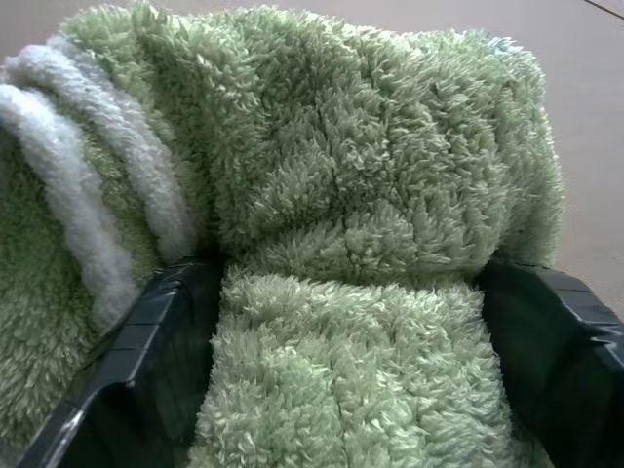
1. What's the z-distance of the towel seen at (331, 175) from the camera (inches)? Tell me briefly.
Seen from the camera, the towel seen at (331, 175) lies at a depth of 2.9 inches.
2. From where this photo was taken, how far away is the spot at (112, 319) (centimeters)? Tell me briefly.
Relative to the camera, the spot at (112, 319) sits at a depth of 7.2 centimeters.
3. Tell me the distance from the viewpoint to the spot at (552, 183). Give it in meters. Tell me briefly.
The camera is separated from the spot at (552, 183) by 0.080 meters.
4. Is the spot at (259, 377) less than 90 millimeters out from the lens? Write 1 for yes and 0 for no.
1
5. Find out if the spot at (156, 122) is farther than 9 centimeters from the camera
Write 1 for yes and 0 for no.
0
